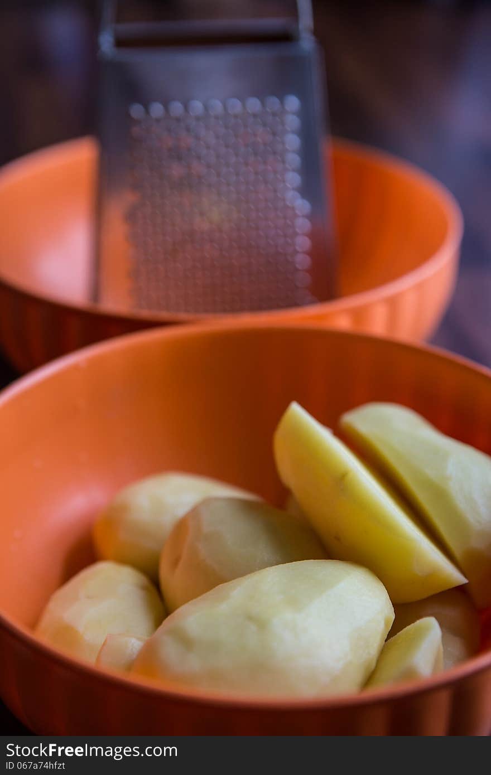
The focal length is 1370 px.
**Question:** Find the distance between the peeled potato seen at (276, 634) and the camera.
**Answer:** ~45.1 cm.

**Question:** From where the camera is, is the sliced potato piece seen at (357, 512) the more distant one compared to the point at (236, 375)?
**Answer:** No.

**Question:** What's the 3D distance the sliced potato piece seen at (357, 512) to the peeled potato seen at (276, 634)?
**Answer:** ~6.9 cm.

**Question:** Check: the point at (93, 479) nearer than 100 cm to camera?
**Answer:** Yes.

